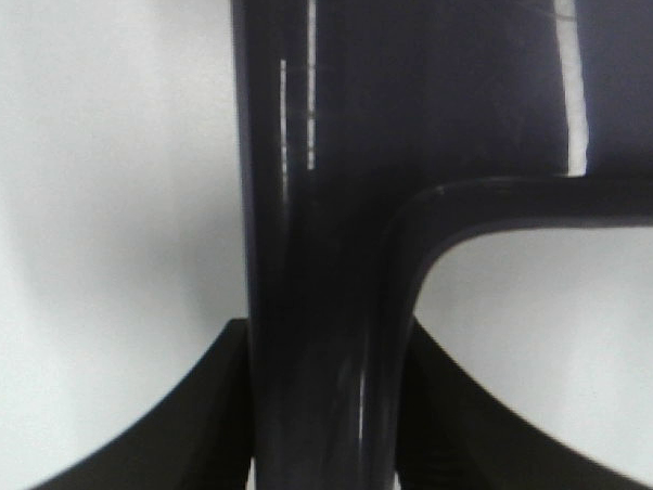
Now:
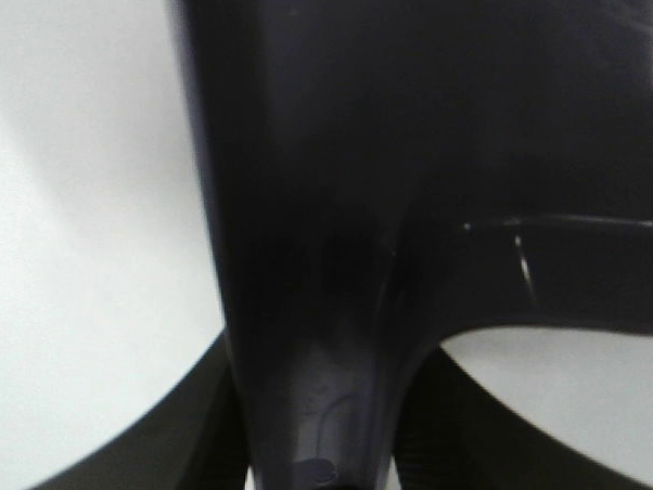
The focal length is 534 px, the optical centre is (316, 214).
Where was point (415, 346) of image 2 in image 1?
on the gripper
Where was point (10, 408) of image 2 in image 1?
out of view
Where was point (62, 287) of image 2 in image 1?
[9, 330]
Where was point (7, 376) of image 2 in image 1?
out of view
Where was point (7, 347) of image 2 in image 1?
out of view
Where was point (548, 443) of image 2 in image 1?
on the gripper
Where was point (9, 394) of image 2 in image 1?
out of view
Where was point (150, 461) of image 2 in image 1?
on the gripper
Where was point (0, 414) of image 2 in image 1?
out of view
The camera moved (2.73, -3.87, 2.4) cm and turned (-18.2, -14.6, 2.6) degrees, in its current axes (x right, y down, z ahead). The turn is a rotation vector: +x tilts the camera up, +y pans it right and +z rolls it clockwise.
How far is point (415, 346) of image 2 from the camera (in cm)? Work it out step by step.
Same point in image 1: it moves with the camera, so can't triangulate
Depth ≈ 10.6 cm
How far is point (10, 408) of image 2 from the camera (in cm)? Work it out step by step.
Same point in image 1: out of view, so can't triangulate
Depth ≈ 21.7 cm
